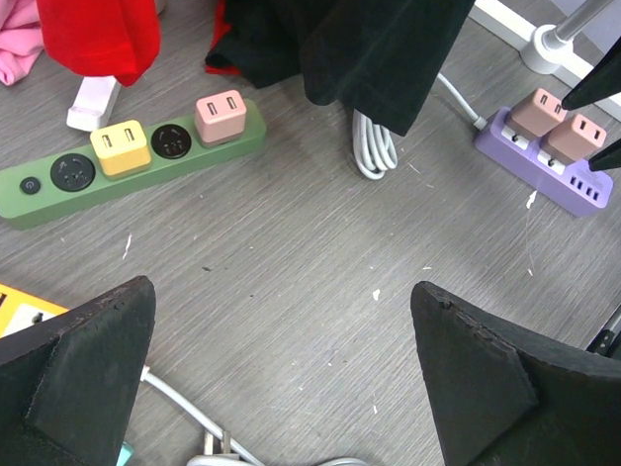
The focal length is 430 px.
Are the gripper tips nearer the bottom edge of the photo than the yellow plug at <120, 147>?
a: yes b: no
a

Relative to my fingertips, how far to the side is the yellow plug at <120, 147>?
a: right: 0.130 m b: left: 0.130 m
b

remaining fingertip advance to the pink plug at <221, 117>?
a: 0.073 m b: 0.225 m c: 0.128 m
b

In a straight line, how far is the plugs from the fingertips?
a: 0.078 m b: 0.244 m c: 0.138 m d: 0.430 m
d

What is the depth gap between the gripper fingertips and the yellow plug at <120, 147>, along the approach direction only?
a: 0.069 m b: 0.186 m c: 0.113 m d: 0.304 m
b

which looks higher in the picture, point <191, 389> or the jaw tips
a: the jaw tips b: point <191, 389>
a

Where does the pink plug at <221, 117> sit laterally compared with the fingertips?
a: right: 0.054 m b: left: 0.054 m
b

